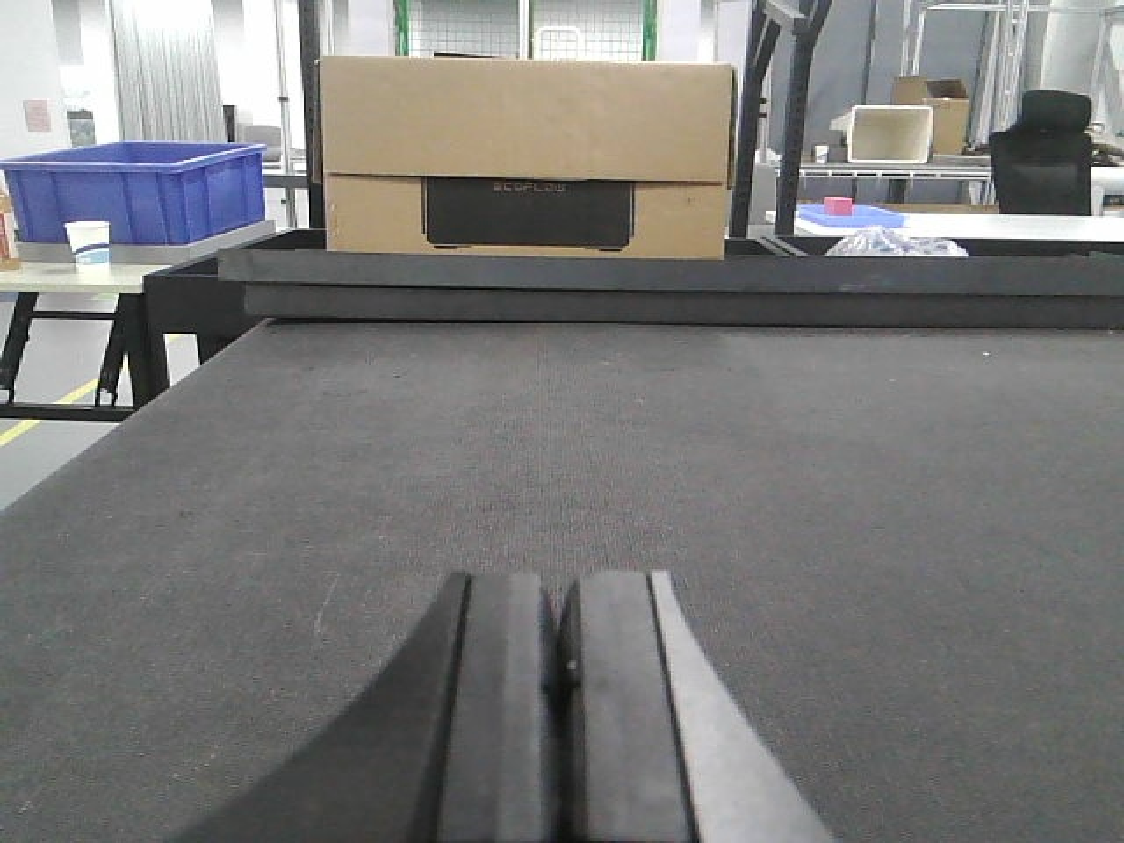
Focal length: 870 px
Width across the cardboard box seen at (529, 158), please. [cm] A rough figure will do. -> 21 cm
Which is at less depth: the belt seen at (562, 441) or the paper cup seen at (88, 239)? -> The belt
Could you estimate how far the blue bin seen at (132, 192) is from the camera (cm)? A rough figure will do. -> 149 cm
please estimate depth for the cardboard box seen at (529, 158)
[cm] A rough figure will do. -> 96 cm
